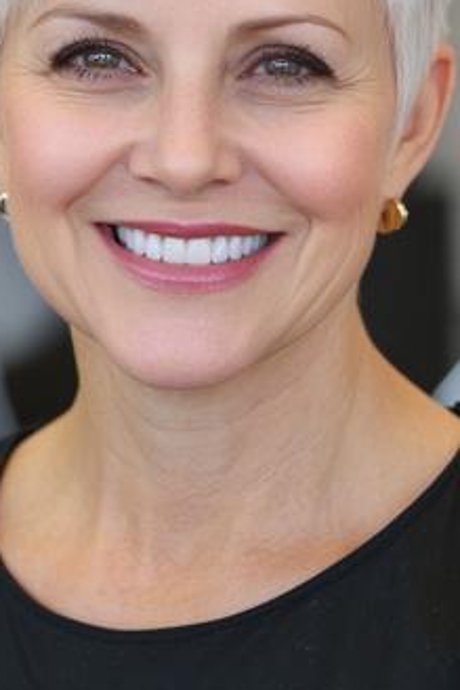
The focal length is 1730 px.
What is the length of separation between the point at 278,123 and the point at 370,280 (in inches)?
74.4

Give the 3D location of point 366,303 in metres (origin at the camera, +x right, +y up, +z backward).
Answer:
(0.23, 0.07, -2.96)

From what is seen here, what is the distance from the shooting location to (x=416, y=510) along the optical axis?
4.22ft

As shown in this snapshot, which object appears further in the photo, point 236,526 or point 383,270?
point 383,270

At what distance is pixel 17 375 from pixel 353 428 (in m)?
2.43

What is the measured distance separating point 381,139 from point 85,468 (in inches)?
15.5

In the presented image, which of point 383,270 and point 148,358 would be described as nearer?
point 148,358

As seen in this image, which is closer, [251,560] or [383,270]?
[251,560]

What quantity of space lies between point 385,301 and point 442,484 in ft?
6.00

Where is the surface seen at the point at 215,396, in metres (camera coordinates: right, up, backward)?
(-0.01, -0.04, -1.29)

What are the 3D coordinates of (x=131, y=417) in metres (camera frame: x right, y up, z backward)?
(-0.08, -0.06, -1.34)

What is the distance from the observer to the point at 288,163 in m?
1.18

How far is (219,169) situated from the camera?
45.9 inches

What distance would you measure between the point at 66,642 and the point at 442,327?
6.36 feet

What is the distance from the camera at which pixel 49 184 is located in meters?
1.22

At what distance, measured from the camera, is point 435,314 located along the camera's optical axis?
316cm

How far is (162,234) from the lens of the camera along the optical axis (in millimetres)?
1222

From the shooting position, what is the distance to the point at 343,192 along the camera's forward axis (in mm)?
1194

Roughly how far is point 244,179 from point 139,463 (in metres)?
0.28

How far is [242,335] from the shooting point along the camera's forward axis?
4.04ft

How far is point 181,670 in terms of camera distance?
1275 millimetres
